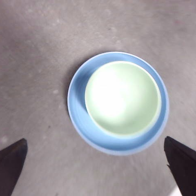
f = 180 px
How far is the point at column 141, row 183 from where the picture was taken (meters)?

It's about 0.363 meters away.

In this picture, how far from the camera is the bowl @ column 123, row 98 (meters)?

Maybe 0.386 meters.

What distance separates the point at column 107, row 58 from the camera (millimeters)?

The depth is 383 millimeters.

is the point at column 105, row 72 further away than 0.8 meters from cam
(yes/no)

No.

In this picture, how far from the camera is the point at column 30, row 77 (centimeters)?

36.2 centimeters from the camera.

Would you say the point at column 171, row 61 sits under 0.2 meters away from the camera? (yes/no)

No.

